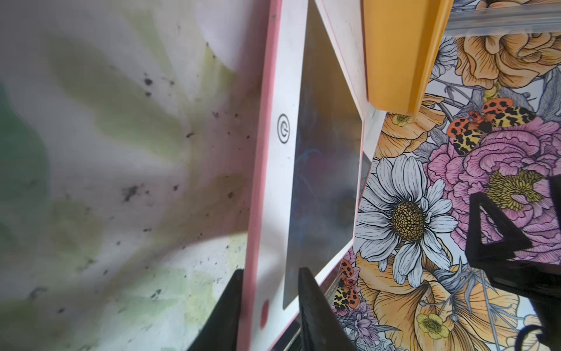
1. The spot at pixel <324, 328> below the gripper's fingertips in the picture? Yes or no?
yes
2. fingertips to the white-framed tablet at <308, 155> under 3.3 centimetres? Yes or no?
no
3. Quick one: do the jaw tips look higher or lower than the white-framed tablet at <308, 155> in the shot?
lower
